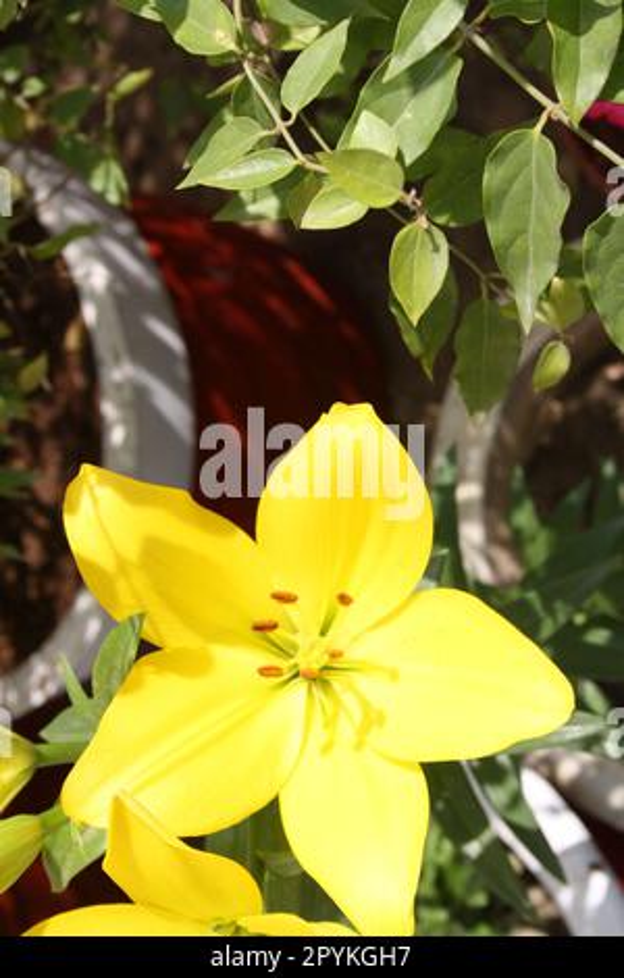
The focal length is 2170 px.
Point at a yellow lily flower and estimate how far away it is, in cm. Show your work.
Pixel: (300, 664)
Edge pixels: (84, 469), (425, 785)
Size in pixels = √((425 − 84)² + (785 − 469)²) = 465 px
Actual size ≈ 13.6 cm
Distance = focal length × actual size / size in pixels = 2170 × 13.6 / 465 = 63.5 cm
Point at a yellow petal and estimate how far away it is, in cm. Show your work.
Pixel: (190, 741)
Edge pixels: (63, 791), (304, 698)
Size in pixels = √((304 − 63)² + (791 − 698)²) = 258 px
Actual size ≈ 7.5 cm
Distance = focal length × actual size / size in pixels = 2170 × 7.5 / 258 = 63.1 cm
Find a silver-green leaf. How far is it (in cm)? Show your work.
Pixel: (525, 215)
Edge pixels: (523, 130), (529, 327)
Size in pixels = √((529 − 523)² + (327 − 130)²) = 197 px
Actual size ≈ 5.4 cm
Distance = focal length × actual size / size in pixels = 2170 × 5.4 / 197 = 59.5 cm
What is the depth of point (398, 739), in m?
0.64
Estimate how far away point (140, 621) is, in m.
0.64
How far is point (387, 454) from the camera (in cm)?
62.5
